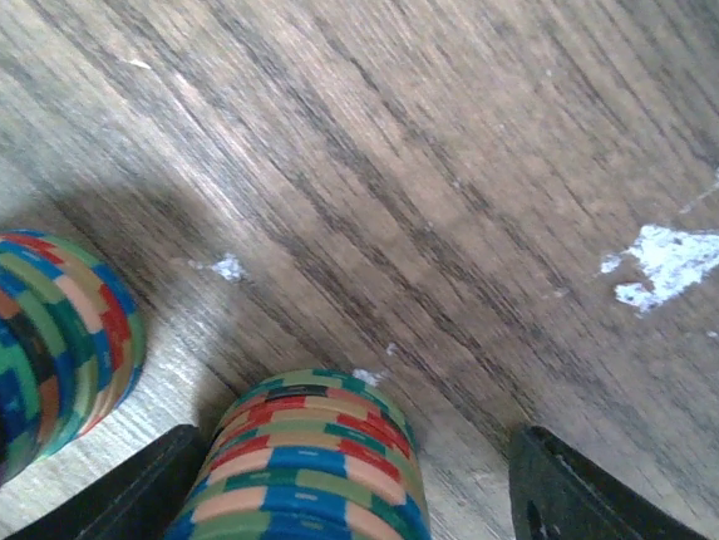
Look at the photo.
**Need depth of the spot at pixel column 591, row 423 from the camera.
(A) 9.4 centimetres
(B) 17.5 centimetres**
(A) 9.4 centimetres

**distance from camera to the spot at pixel column 80, row 219?
(A) 8.5 centimetres
(B) 13.1 centimetres**
(A) 8.5 centimetres

**camera to the spot at pixel column 537, row 332 distance pls
(A) 8.9 centimetres
(B) 4.8 centimetres
(C) 16.5 centimetres**
(A) 8.9 centimetres

**what is distance of the spot at pixel column 382, row 211 to the camera
(A) 8.3 centimetres
(B) 2.1 centimetres
(C) 4.2 centimetres
(D) 1.1 centimetres**
(A) 8.3 centimetres

**is the spot at pixel column 40, row 295 further away than 4 centimetres from cam
(A) Yes
(B) No**
(A) Yes

**Give me the depth of the spot at pixel column 629, row 35.
(A) 16.1 centimetres
(B) 7.5 centimetres**
(B) 7.5 centimetres

**Tell me how far into the scene the spot at pixel column 63, row 113 sits, measured from the camera.
(A) 8.0 centimetres
(B) 14.4 centimetres**
(A) 8.0 centimetres

**Let me check the distance from the spot at pixel column 629, row 35 to the spot at pixel column 40, row 295.
(A) 16.7 centimetres
(B) 9.6 centimetres**
(B) 9.6 centimetres

